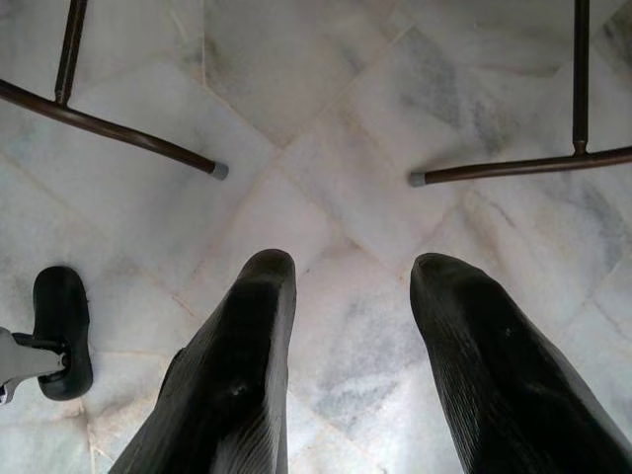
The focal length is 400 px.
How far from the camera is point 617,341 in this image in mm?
684

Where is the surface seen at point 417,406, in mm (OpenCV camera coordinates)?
(166, 279, 644)

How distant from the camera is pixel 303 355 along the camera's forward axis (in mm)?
637

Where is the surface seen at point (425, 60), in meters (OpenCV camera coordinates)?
(0.198, -0.314, 0.708)

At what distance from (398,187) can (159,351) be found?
471mm

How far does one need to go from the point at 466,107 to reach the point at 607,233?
0.338 m

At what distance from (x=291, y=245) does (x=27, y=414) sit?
0.475m

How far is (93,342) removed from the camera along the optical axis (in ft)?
2.018

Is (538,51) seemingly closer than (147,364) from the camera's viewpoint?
No

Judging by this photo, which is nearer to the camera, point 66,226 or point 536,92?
point 66,226

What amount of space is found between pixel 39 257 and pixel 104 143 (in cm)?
20.5

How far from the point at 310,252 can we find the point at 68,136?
1.426 feet

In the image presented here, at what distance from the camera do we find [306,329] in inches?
25.26

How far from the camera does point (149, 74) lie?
2.163ft

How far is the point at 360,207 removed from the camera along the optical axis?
2.189 feet

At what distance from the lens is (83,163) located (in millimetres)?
636

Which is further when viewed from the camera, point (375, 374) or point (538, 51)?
point (538, 51)

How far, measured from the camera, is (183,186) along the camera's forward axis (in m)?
0.646

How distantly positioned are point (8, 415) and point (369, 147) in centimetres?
70.1

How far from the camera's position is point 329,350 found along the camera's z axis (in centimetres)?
64.1

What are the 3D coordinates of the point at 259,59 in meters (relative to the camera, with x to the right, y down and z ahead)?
(-0.096, -0.301, 0.678)
